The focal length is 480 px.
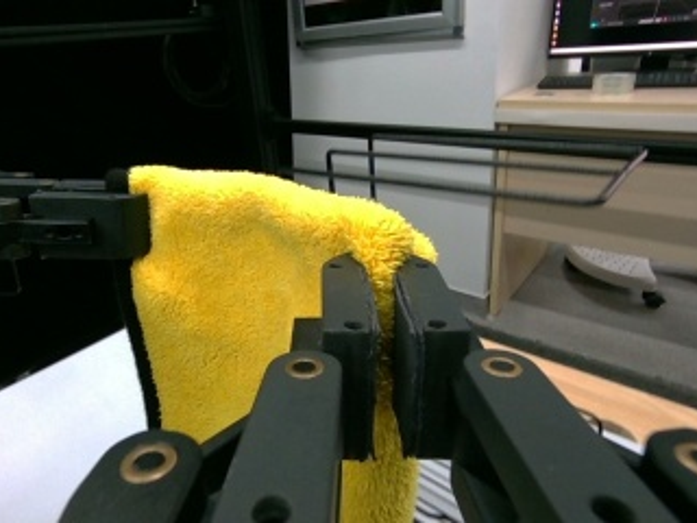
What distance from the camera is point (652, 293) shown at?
1666mm

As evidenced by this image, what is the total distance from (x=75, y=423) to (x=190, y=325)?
40.1cm

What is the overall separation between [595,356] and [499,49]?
0.959 metres

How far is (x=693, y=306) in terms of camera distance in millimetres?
1664

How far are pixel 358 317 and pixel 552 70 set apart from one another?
1876 millimetres

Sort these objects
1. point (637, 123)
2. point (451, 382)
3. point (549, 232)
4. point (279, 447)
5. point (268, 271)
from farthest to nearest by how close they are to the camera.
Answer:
point (549, 232) > point (637, 123) > point (268, 271) > point (451, 382) > point (279, 447)

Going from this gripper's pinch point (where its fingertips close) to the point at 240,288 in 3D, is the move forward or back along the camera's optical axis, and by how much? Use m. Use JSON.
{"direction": "forward", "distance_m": 0.055}

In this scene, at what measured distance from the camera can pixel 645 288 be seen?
1663 mm

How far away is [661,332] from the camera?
154.8cm

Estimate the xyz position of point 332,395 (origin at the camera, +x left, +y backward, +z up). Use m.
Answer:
(0.002, -0.063, -0.018)

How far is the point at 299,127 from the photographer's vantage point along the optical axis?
1492 mm

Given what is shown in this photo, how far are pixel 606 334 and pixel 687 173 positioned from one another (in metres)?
0.585

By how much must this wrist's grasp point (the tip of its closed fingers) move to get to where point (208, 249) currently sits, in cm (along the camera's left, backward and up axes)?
(5.6, -5.6, 1.1)

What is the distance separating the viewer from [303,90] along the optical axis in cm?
176.6

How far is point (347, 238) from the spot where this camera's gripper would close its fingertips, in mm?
14

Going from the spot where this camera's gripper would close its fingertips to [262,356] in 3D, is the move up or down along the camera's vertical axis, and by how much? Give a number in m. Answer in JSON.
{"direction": "down", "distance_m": 0.027}

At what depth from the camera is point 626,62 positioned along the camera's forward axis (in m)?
1.604

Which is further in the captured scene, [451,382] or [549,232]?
[549,232]

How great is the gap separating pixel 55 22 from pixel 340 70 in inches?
33.85

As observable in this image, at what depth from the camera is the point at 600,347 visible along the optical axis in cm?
150.9

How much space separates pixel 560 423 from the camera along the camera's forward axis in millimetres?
57

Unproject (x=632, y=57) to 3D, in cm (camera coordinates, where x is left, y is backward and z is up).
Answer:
(-94.2, -158.6, 67.6)

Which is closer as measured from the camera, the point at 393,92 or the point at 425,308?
the point at 425,308

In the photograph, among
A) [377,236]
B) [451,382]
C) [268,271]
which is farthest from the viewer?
[268,271]

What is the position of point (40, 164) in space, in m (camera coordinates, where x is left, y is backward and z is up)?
(0.839, -1.256, 0.264)

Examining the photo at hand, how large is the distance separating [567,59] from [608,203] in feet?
2.058

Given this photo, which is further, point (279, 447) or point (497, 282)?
point (497, 282)
